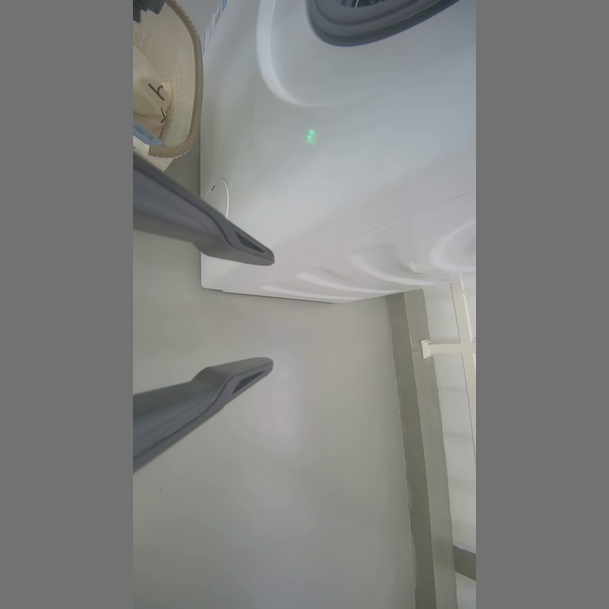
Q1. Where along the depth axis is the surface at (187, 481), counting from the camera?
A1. about 33.8 cm

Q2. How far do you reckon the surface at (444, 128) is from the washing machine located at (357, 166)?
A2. about 5.9 cm

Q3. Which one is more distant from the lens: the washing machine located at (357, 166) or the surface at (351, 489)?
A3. the surface at (351, 489)

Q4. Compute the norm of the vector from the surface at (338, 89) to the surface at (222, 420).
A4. about 46.8 cm

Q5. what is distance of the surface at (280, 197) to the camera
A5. about 23.4 cm

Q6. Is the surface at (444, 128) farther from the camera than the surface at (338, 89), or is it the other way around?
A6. the surface at (338, 89)

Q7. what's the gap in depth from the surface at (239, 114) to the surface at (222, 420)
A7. about 8.0 cm

